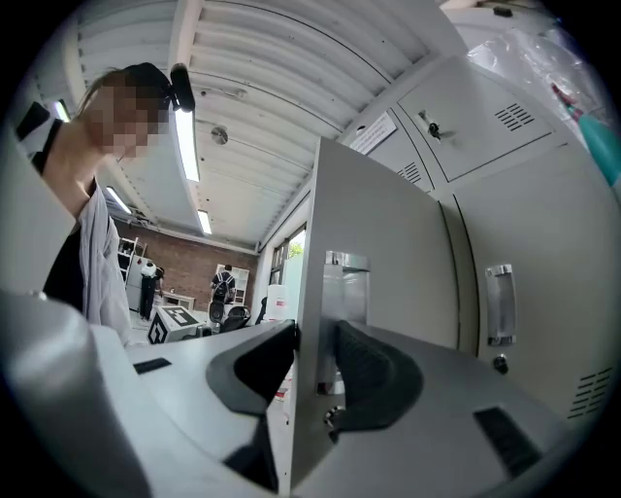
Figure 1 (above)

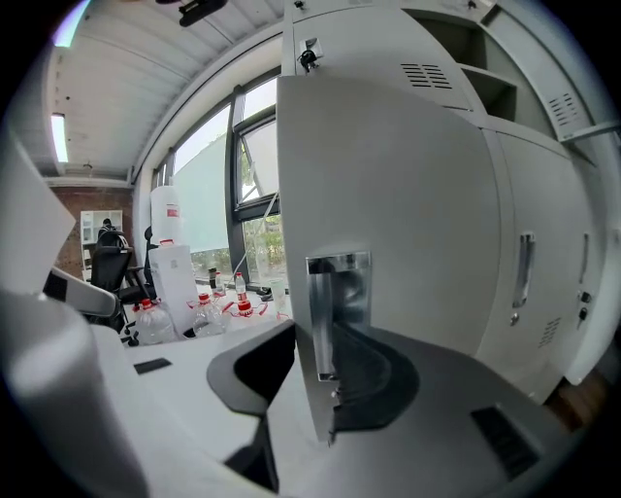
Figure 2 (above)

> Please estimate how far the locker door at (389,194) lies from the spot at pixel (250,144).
1.5 meters
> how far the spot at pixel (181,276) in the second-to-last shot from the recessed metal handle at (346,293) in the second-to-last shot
5.5 meters
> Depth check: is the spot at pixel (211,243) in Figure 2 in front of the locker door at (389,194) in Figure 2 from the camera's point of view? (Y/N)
N
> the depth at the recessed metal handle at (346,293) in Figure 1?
0.1 meters
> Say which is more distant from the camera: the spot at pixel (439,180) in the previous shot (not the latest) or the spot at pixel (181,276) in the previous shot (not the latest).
the spot at pixel (181,276) in the previous shot (not the latest)
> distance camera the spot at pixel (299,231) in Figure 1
3.1 meters
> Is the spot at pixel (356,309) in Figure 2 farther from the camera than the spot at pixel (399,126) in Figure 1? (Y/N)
N
